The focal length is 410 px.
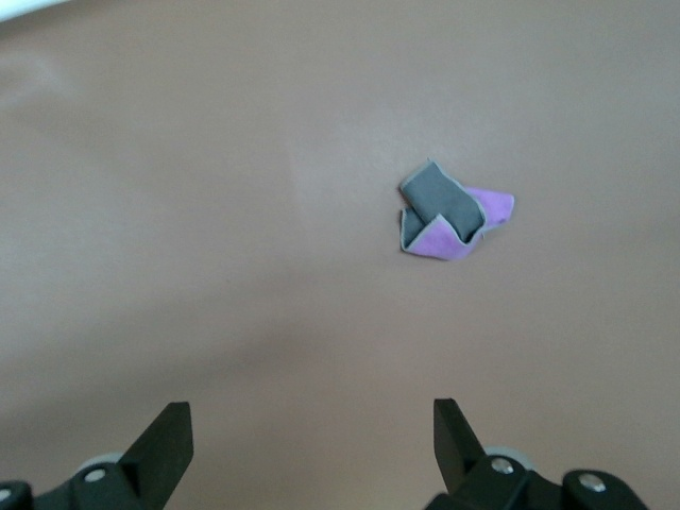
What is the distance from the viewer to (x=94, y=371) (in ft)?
2.022

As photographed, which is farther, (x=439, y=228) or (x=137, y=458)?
(x=439, y=228)

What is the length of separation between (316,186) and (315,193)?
0.42 inches

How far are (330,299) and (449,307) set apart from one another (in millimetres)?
179

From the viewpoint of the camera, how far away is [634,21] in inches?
22.60

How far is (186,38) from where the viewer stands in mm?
570

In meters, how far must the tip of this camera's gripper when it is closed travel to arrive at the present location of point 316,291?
0.448

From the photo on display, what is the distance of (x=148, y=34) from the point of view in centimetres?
56.9

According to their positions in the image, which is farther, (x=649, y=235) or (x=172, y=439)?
(x=649, y=235)

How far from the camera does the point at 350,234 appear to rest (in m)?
0.604

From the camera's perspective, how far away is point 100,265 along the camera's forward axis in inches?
23.67

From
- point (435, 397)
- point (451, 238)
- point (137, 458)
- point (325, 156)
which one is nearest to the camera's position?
point (137, 458)

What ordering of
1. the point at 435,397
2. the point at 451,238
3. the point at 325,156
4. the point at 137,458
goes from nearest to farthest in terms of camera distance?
the point at 137,458, the point at 451,238, the point at 325,156, the point at 435,397

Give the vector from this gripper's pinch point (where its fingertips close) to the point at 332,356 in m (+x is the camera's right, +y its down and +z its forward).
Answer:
(-0.005, 0.091, 0.457)

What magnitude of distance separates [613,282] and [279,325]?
50.6 cm

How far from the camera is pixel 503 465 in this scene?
10.4 cm

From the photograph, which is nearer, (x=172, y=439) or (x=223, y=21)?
(x=172, y=439)

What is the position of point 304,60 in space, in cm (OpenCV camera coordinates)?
(-5.4, -27.7, 57.5)

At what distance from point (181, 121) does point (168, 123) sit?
0.019 meters

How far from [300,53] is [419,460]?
2.079 feet

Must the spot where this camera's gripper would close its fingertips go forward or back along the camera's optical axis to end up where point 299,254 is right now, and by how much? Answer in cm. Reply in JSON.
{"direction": "forward", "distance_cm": 44.1}

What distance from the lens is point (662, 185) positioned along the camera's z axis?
1.969 ft

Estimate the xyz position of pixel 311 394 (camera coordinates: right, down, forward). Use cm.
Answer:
(-4.7, 21.1, 62.6)

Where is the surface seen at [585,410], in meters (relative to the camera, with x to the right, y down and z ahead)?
(0.379, 0.240, 0.635)

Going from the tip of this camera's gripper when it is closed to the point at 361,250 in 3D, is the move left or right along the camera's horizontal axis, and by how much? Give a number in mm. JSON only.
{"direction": "right", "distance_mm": 39}

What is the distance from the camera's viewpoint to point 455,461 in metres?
0.123

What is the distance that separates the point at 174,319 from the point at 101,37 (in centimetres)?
41.1
